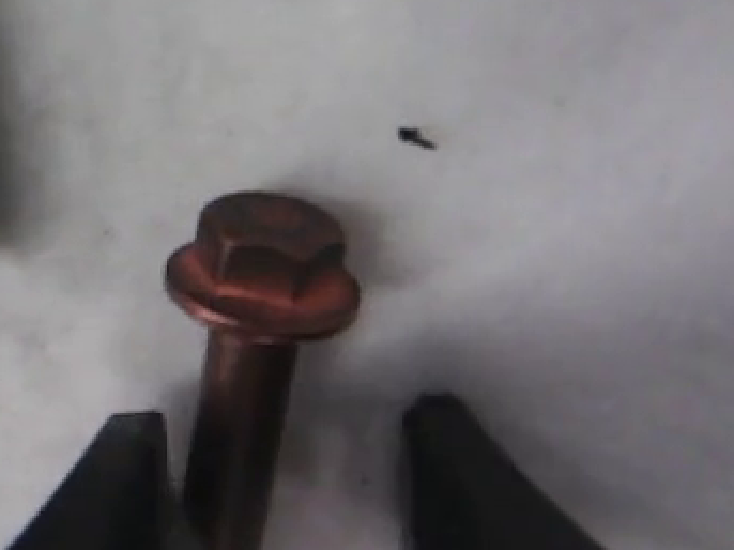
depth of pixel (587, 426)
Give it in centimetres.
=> roughly 11 centimetres
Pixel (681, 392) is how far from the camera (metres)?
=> roughly 0.11 metres
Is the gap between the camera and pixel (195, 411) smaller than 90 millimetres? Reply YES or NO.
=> NO
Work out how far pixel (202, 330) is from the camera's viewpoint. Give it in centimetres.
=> roughly 11 centimetres
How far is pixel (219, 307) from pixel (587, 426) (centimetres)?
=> roughly 4 centimetres
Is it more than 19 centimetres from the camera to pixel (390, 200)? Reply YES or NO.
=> NO
